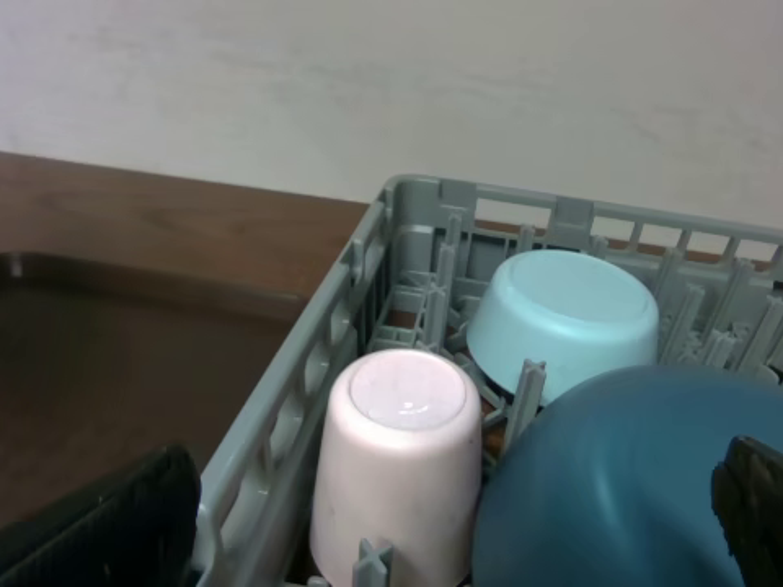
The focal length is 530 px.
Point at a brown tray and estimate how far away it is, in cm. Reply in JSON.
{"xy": [100, 359], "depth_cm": 34.2}
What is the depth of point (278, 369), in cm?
21.2
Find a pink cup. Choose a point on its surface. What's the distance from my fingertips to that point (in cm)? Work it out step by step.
Where the fingertips would meet: pixel (447, 485), depth ≈ 9.5 cm
Pink cup: pixel (400, 454), depth ≈ 18.0 cm
Ahead = object depth − fingertip depth = 18.0 − 9.5 = 8.5 cm
Right of the fingertips ≈ -1.6 cm
Down from the fingertips ≈ 2.0 cm
Total distance = √(ahead² + right² + down²) = √(8.5² + (-1.6)² + 2.0²) = 8.9 cm
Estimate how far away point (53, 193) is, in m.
0.55
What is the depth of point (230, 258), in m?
0.48
